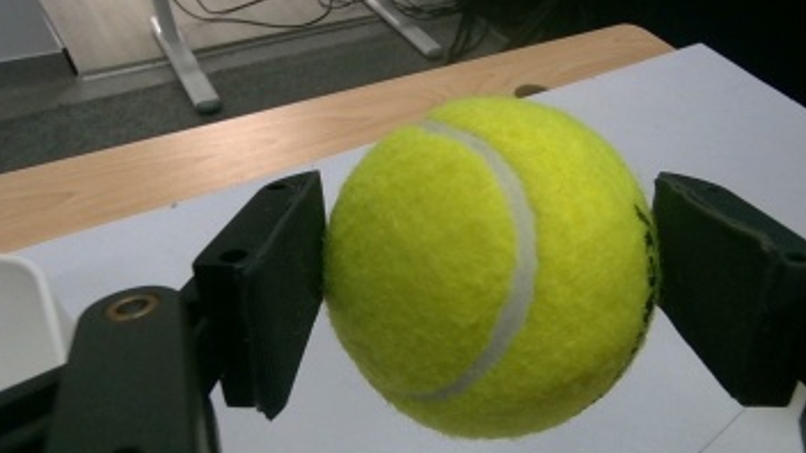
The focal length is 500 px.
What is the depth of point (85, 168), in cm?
36.3
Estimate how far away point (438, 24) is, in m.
1.996
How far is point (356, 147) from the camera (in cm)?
41.9
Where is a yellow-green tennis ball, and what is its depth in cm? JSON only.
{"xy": [491, 252], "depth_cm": 8.1}
